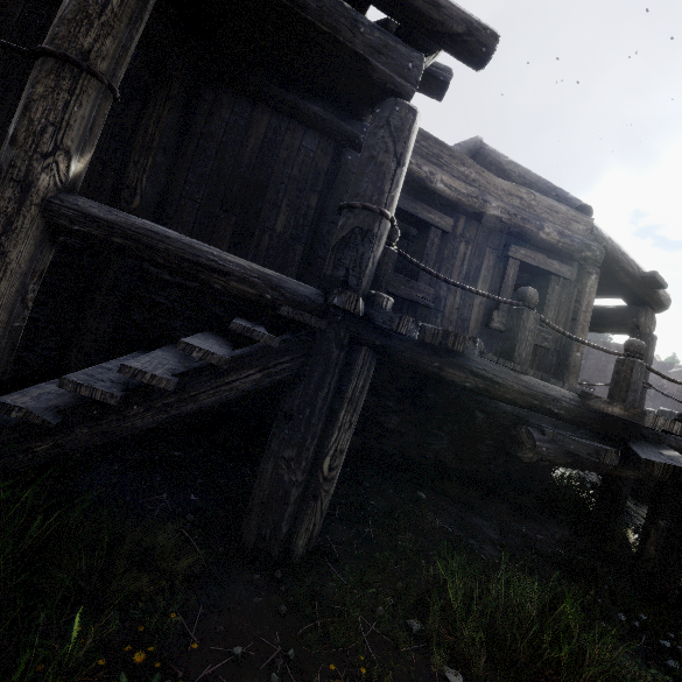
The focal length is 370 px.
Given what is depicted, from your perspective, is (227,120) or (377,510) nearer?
(377,510)

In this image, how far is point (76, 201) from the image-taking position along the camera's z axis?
244cm

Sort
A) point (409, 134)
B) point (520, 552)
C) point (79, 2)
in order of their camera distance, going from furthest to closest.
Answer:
point (520, 552) > point (409, 134) > point (79, 2)

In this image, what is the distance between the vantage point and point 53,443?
2.46 m

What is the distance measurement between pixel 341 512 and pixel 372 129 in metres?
3.65

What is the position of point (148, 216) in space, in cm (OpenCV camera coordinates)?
(-234, -151, 444)

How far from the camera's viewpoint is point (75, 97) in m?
2.37

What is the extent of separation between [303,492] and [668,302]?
8.26 m

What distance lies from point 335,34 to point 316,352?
2.48 metres

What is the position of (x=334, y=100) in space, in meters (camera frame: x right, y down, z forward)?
(-0.10, -3.34, 5.16)

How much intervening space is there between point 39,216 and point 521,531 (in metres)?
6.09

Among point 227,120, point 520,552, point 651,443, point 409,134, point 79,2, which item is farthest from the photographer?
point 227,120

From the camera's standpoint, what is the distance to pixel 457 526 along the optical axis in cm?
447

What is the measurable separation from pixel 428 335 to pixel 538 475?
516 centimetres

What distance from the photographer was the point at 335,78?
3151mm

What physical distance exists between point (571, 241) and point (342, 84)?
5127 mm

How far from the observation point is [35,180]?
231cm

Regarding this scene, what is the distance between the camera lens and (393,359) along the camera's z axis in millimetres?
3155

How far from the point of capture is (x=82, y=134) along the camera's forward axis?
2.44 metres

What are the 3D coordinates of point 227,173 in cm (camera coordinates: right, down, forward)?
(-147, -218, 479)

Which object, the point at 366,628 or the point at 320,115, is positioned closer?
the point at 366,628

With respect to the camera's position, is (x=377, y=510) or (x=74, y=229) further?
(x=377, y=510)

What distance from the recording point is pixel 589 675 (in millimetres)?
2513
